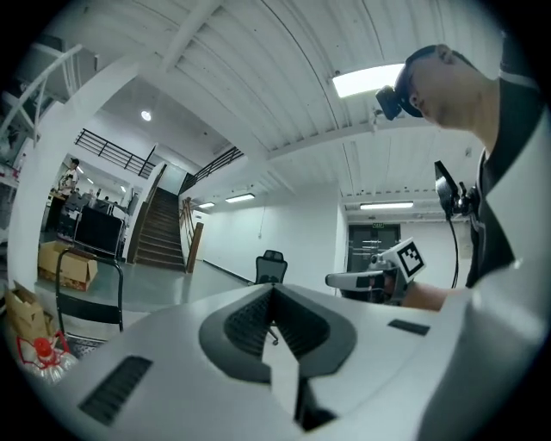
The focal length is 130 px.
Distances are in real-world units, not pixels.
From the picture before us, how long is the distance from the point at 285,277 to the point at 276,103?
3017 mm

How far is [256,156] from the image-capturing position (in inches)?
80.80

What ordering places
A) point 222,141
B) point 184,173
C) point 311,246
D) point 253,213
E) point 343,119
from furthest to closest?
point 184,173 > point 222,141 > point 253,213 > point 311,246 > point 343,119

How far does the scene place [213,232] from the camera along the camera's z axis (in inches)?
192.86

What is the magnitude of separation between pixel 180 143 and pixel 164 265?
6.324m

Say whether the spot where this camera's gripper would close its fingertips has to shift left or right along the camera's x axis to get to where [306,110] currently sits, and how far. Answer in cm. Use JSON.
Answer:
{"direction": "right", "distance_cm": 40.6}

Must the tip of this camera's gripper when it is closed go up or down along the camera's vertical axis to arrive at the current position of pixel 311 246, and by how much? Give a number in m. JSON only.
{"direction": "down", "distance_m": 0.480}

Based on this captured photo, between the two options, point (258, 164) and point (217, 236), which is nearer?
point (258, 164)

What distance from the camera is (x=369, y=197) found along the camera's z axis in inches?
109.33

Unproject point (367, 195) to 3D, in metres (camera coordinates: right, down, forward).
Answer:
(2.341, -0.611, 2.817)

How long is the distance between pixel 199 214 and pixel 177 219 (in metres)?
0.991

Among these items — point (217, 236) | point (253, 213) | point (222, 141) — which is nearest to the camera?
point (253, 213)

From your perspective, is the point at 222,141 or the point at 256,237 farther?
the point at 222,141

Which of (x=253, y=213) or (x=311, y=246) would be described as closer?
(x=311, y=246)

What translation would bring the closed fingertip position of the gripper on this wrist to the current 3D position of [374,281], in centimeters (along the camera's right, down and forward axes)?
(17.3, 5.6, 7.7)

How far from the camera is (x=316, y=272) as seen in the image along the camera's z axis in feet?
7.566

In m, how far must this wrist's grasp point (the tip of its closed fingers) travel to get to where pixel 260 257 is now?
1.999

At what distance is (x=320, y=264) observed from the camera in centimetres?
231.0

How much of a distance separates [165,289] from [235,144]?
247.4 centimetres

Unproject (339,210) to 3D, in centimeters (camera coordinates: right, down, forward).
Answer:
(145.5, -21.5, 267.8)

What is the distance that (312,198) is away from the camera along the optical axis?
2.842 meters

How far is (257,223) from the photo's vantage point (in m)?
3.628

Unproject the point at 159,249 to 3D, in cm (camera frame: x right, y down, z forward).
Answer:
(-287.7, 73.6, 263.7)

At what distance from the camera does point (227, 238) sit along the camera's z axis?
13.962 ft

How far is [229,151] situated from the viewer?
3704 millimetres

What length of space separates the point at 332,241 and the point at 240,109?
2.636 meters

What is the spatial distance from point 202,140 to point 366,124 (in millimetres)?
6862
